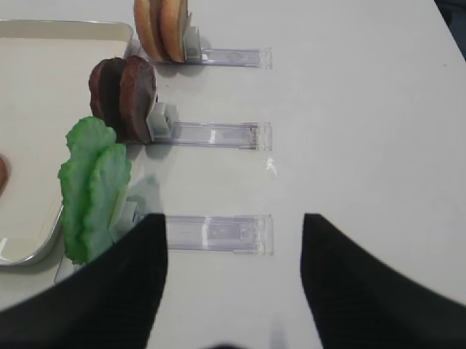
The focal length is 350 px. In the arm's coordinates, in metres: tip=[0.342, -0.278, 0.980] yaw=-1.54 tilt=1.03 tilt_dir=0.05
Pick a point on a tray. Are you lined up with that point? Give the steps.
Tray: at (36, 196)
Spot straight below the gripper: below the image
Error right in the image ≈ -0.212 m
Error up in the image ≈ 0.144 m
Image right, in the arm's axes = (cos(yaw), sin(yaw)) = (cos(-1.54), sin(-1.54)) = (0.031, -1.000)
Image up, in the arm's axes = (-sin(yaw), cos(yaw)) = (1.000, 0.031)
Move = error right × image right + error up × image up = -0.212 × (0.031, -1.000) + 0.144 × (1.000, 0.031) = (0.137, 0.216) m
Target = tip + move = (0.342, -0.278) + (0.137, 0.216) = (0.479, -0.062) m
Distance to move = √(0.137² + 0.216²) = 0.256 m
Lined up (within 0.02 m)? 0.256 ≥ 0.02, so no
